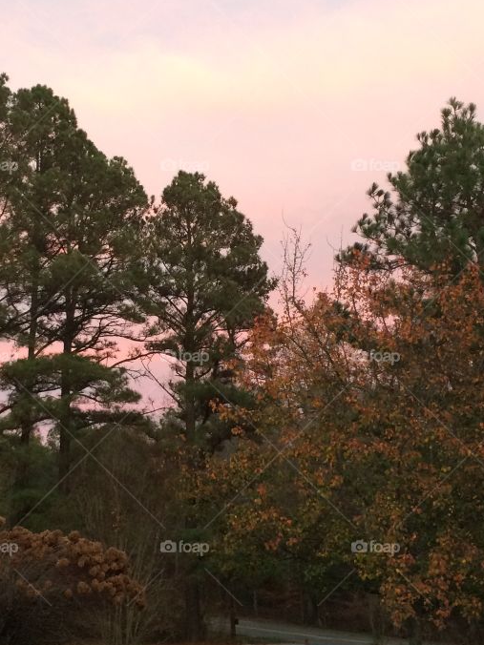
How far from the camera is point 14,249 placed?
31.4 m

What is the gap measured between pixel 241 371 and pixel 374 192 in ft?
27.2

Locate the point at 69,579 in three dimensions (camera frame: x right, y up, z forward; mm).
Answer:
(-1946, -2894, 11617)

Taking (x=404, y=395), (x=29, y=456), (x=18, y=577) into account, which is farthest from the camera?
(x=29, y=456)

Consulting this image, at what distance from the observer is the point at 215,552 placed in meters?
30.4

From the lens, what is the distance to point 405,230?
89.7 feet

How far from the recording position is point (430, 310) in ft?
67.2

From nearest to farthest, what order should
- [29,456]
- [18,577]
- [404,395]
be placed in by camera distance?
[18,577] < [404,395] < [29,456]

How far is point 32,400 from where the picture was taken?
3049 centimetres

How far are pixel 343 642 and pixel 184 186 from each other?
18046mm

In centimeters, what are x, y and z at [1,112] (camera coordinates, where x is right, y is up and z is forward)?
(-778, 682, 3297)

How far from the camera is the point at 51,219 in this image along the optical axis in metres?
32.8

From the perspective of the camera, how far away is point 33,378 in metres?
30.8

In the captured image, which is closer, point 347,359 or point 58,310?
point 347,359

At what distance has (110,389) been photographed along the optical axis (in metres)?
31.7

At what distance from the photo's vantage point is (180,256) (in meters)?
33.4

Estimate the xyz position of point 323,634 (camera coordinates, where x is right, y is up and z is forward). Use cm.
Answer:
(327, -1272, 4285)

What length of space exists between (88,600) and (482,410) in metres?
9.81

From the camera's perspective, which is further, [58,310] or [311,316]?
[58,310]

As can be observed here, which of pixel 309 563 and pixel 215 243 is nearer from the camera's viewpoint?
pixel 309 563

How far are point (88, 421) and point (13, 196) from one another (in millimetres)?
7404

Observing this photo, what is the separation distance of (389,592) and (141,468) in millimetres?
14283

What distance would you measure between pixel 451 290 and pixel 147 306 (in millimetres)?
14704
